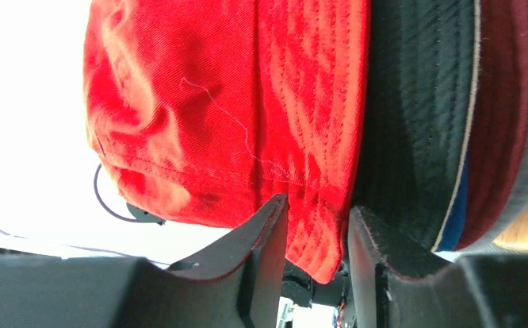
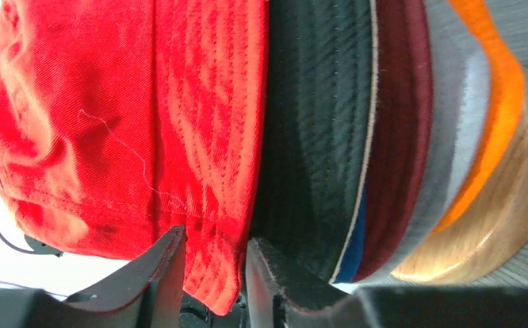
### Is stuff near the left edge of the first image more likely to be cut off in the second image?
Yes

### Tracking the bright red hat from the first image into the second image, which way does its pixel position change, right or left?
Left

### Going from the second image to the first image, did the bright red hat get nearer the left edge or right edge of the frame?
Right edge

